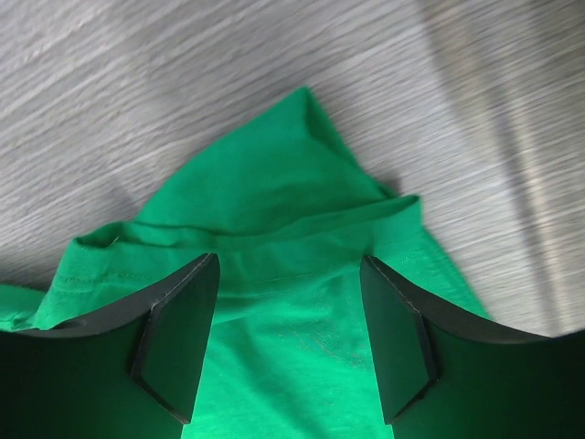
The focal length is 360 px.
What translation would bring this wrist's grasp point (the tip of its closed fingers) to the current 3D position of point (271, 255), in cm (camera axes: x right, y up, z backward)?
(-0.8, 0.1, -1.9)

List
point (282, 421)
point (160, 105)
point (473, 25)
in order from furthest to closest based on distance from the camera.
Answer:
point (282, 421), point (160, 105), point (473, 25)

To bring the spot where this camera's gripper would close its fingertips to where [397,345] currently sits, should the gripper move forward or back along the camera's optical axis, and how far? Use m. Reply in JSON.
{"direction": "back", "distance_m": 0.052}

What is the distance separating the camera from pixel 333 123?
14.8 cm

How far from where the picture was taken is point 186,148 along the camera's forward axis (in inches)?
6.23

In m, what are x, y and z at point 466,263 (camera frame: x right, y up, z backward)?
(0.082, -0.021, -0.169)

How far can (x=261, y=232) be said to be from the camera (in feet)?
0.550

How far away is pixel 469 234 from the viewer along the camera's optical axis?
16.3 centimetres

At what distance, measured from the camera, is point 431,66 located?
136mm

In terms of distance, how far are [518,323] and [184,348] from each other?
0.167m

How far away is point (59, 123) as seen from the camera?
0.159m

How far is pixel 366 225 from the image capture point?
0.157 metres

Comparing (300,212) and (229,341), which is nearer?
(300,212)

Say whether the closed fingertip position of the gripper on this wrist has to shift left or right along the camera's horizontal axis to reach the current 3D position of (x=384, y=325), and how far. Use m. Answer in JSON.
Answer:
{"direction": "right", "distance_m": 0.031}

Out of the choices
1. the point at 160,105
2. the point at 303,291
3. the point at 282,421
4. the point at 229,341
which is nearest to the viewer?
the point at 160,105

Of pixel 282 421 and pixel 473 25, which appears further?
pixel 282 421

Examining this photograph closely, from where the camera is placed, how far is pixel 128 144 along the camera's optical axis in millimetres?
160

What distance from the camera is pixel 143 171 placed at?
0.540 ft

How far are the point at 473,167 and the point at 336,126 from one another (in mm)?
61

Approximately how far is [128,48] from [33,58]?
0.139 feet

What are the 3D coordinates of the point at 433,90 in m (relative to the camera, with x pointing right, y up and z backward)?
(0.055, 0.050, -0.139)

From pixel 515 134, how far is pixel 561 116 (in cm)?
1.7

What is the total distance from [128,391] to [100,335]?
1.7 cm

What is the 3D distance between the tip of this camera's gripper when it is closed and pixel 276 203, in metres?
0.028

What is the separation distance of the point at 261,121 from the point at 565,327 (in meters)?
0.181

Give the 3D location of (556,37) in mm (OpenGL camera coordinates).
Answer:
(95, 66, -128)

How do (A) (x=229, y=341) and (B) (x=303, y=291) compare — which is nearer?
(B) (x=303, y=291)
